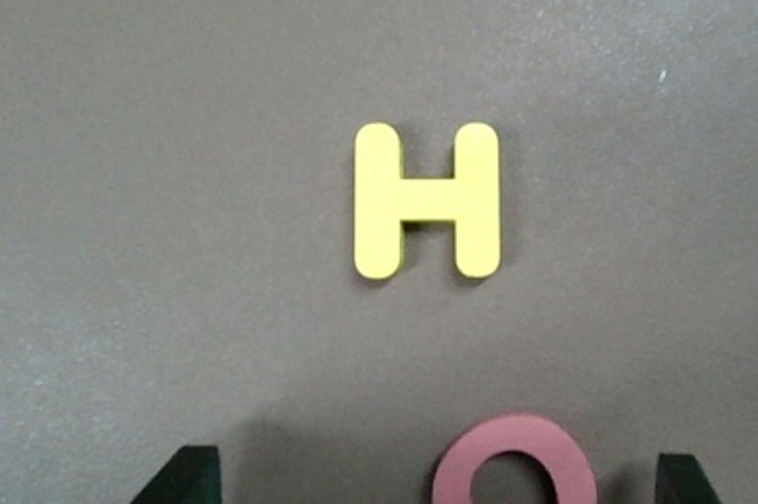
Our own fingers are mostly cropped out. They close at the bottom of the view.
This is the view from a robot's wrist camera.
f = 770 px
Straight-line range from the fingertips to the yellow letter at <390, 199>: 64 millimetres.
